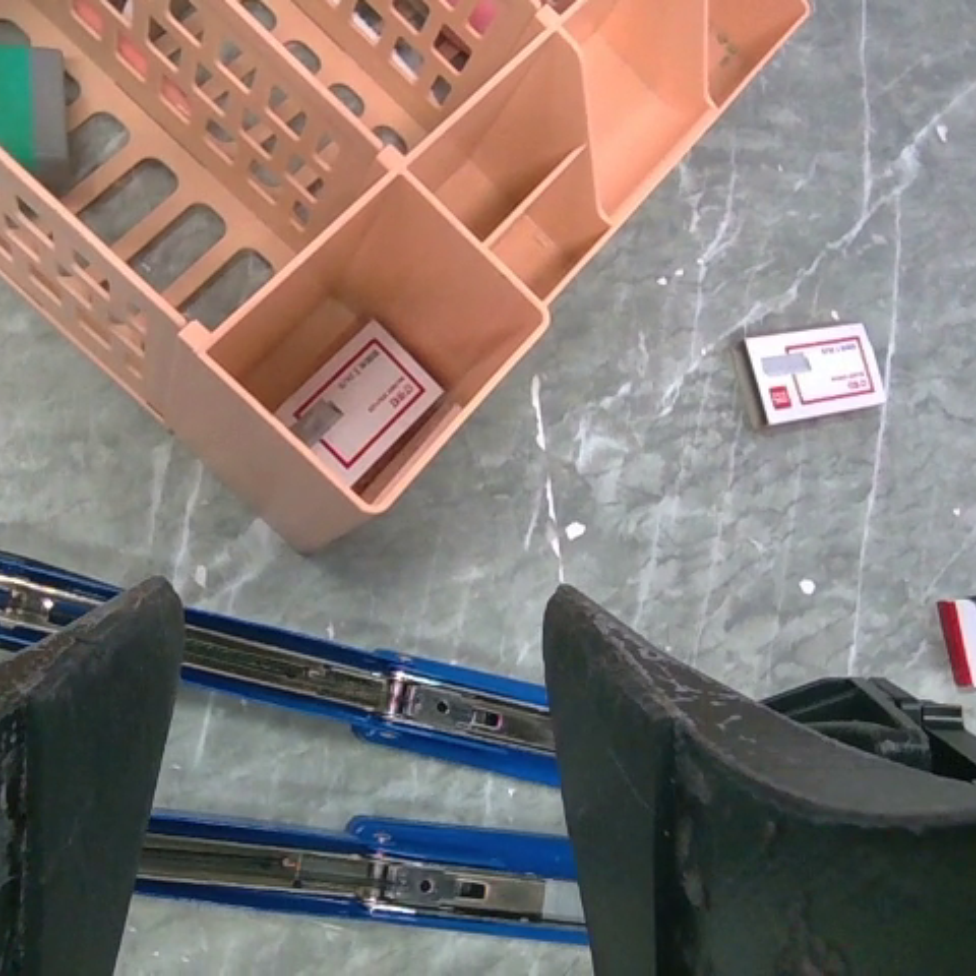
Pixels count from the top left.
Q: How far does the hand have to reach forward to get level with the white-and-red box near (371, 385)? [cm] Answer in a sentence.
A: The axial distance from the jaws to the white-and-red box near (371, 385) is 14.7cm.
